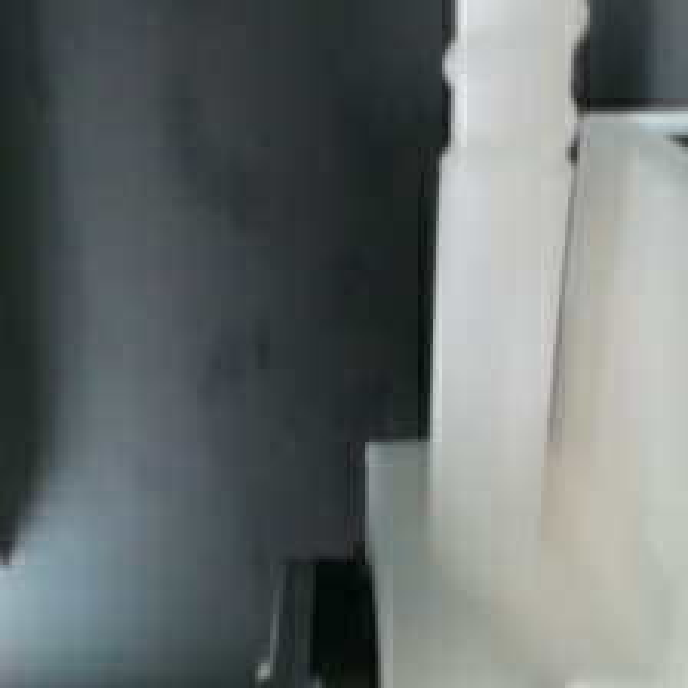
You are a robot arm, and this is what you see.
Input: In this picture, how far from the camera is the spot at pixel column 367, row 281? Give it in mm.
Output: 130 mm
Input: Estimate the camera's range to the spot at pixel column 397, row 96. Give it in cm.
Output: 11.9 cm
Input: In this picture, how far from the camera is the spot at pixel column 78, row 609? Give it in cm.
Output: 15.3 cm
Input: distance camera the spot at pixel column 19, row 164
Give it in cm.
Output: 12.3 cm
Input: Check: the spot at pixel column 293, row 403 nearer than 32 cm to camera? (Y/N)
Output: Y
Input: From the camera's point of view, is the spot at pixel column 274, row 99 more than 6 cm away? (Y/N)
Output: Y
